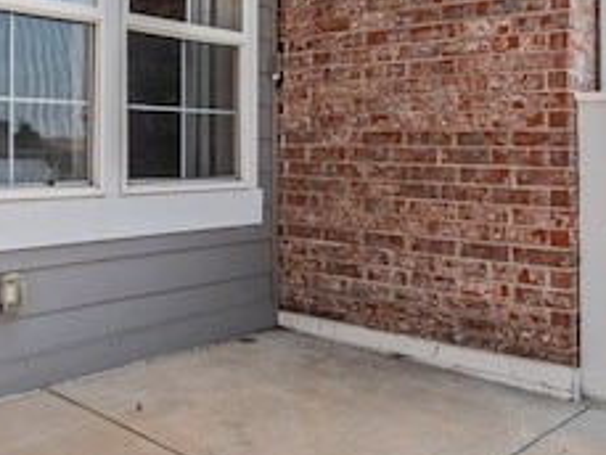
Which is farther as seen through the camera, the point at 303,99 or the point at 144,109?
the point at 303,99

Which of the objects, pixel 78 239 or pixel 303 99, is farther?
pixel 303 99

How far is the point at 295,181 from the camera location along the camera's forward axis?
446 centimetres

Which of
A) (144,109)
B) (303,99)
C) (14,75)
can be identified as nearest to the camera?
(14,75)

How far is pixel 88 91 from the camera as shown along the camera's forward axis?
340cm

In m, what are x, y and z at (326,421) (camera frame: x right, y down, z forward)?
(0.05, 0.73, 3.20)

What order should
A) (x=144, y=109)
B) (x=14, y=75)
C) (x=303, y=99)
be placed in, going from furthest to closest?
(x=303, y=99) → (x=144, y=109) → (x=14, y=75)

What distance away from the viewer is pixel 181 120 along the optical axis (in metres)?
3.96

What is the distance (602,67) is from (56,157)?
257cm

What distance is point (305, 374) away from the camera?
12.4 feet

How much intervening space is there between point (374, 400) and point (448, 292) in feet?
2.59

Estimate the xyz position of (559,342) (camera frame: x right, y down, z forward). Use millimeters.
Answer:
(1044, 468, 3825)

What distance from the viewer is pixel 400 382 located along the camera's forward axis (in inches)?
149

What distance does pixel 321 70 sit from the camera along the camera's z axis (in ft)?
14.1

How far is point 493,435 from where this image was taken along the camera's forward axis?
326cm

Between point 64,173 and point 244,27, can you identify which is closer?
point 64,173

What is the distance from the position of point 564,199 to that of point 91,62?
86.0 inches

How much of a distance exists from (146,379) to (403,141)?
1745 millimetres

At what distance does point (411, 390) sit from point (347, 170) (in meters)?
1.18

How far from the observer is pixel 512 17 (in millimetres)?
3772

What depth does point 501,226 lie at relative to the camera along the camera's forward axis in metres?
3.91

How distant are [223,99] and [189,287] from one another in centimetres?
105

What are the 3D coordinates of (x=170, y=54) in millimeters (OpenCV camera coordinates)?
(-679, -891, 3848)
